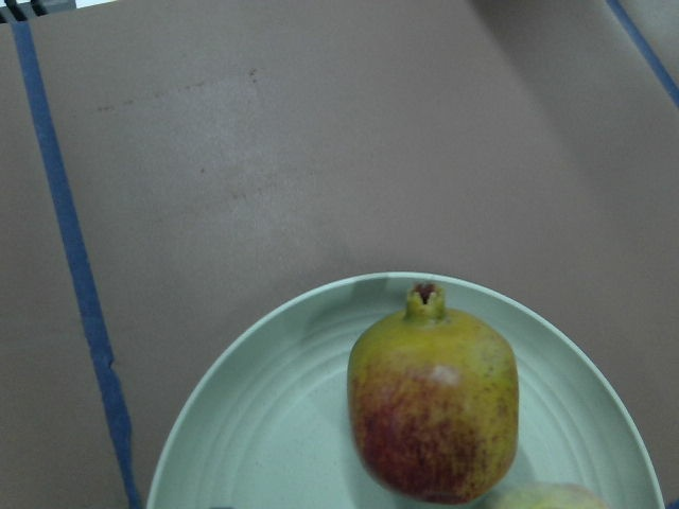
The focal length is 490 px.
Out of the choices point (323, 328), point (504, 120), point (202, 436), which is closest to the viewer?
point (202, 436)

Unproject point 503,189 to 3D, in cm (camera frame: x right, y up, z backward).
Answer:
(9.8, 3.8, -29.5)

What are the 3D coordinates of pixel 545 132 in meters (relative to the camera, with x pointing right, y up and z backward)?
(0.131, 0.077, -0.313)

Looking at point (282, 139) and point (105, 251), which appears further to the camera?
point (282, 139)

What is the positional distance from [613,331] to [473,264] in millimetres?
86

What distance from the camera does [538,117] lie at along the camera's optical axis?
1.036 ft

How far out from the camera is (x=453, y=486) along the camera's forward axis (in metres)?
0.184

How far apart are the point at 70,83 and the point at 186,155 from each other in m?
0.082

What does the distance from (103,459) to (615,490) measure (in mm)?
237

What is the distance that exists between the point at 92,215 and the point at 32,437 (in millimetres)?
111

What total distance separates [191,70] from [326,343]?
18.5cm

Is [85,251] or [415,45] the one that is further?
[415,45]

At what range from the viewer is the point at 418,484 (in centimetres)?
18.6

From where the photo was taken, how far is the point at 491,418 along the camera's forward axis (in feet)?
0.607

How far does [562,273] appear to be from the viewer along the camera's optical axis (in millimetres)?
282

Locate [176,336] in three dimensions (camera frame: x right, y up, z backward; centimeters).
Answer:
(-8.2, -4.2, -24.5)

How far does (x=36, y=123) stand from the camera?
274 mm

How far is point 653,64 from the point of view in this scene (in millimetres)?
342

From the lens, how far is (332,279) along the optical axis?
264 mm

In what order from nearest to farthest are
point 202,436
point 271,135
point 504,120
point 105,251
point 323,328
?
point 202,436, point 323,328, point 105,251, point 271,135, point 504,120

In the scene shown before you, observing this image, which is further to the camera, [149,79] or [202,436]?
[149,79]

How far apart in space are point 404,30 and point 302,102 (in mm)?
91

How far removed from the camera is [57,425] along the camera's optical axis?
0.741 feet
